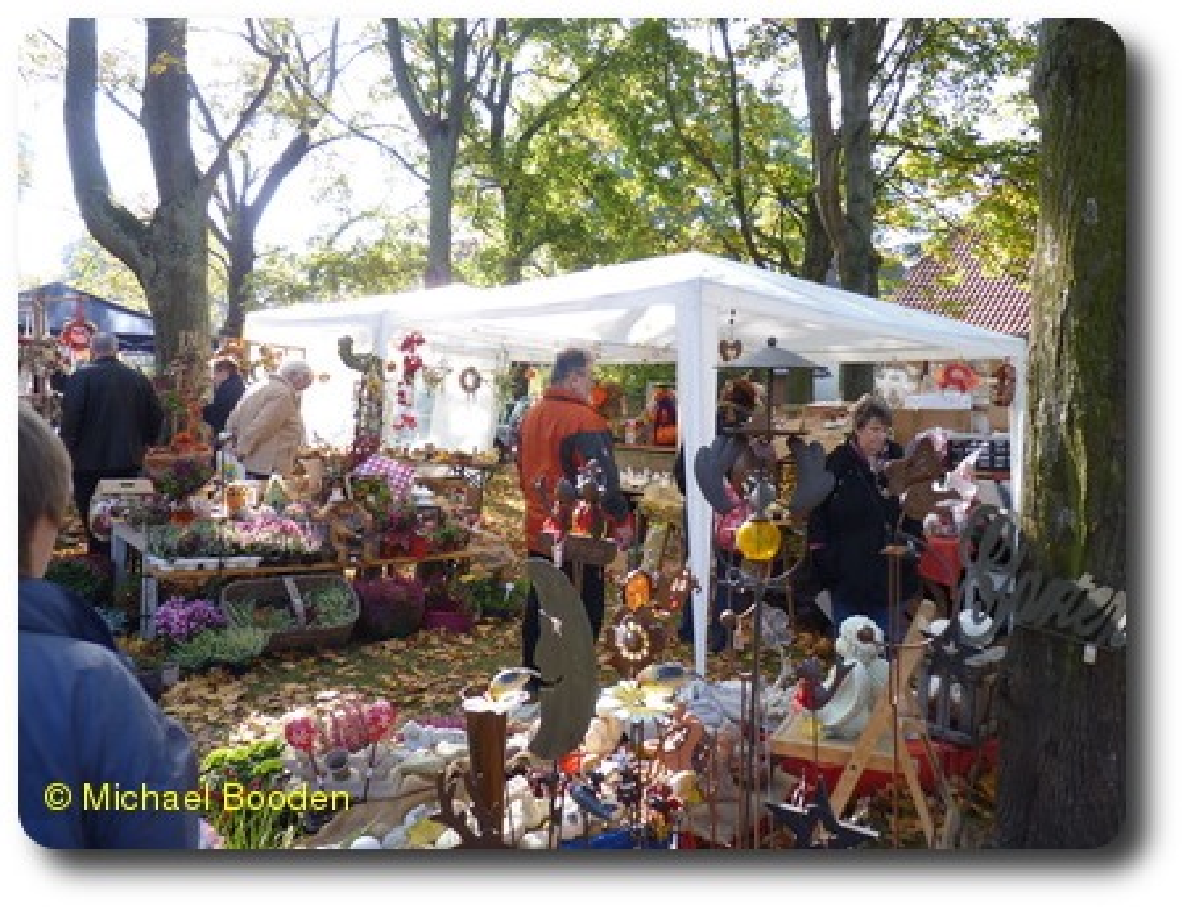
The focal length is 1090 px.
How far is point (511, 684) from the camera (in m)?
2.283
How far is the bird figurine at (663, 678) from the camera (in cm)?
227.1
